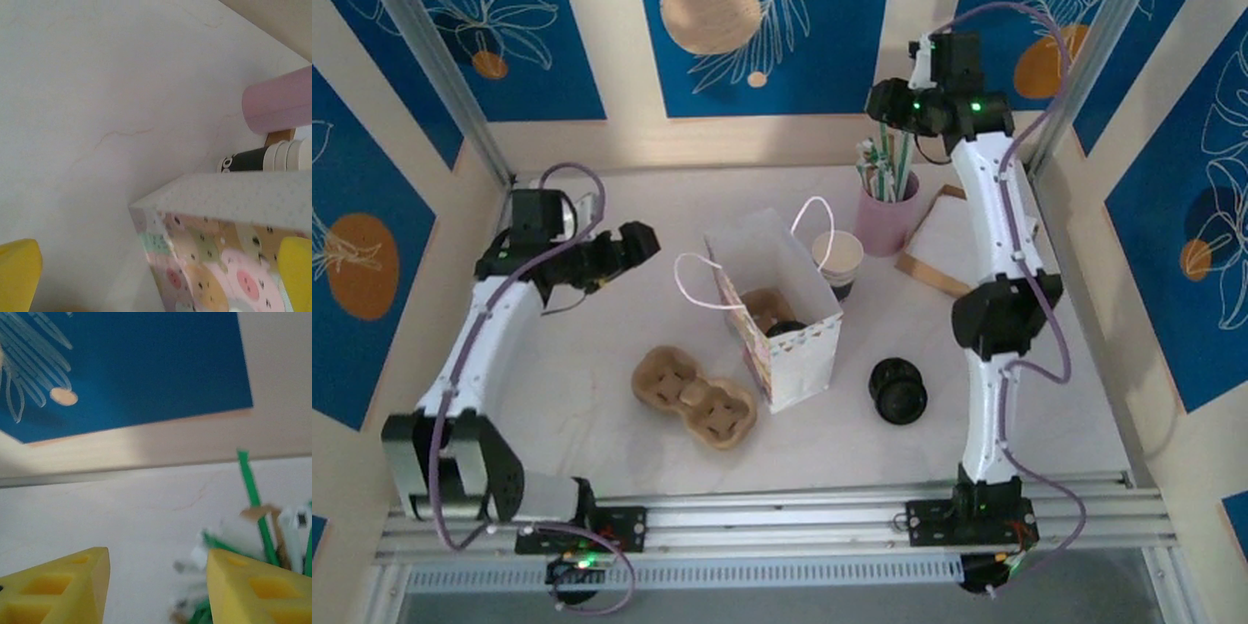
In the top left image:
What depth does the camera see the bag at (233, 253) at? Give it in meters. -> It's about 0.214m away.
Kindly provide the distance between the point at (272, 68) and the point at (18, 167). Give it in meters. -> Around 0.581m.
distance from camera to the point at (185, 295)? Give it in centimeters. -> Its depth is about 30.9cm.
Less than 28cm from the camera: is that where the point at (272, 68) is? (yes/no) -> No
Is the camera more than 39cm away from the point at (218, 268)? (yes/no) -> No
